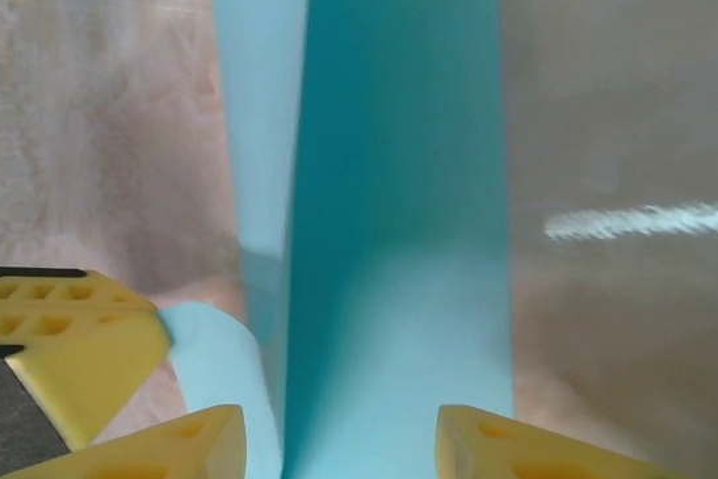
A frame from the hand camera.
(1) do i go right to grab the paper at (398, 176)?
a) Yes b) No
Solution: a) Yes
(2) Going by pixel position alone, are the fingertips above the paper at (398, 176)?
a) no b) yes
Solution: a) no
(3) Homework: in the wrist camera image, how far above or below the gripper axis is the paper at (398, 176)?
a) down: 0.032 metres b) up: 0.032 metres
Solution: b) up: 0.032 metres
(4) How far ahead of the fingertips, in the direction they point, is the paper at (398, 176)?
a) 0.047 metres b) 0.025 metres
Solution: a) 0.047 metres
